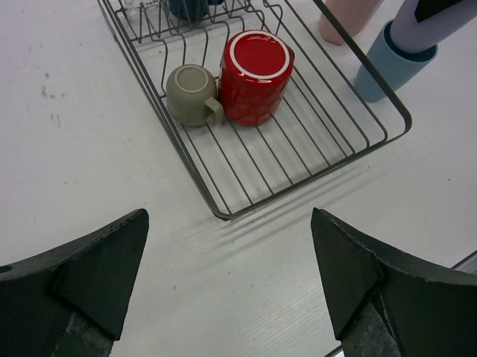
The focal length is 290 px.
Q1. Suppose this picture is shown in an ordinary, unmirrored preview. Does the red mug appear on the left or right side of the light blue cup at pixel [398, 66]?
A1. left

Q2. Would shoving the light blue cup rightward bring it closer to the middle of the picture?
A2. no

Q3. If the camera pans right, does the rack at pixel [323, 126] leave the frame later or earlier than whatever is at the centre right now?
A3. later

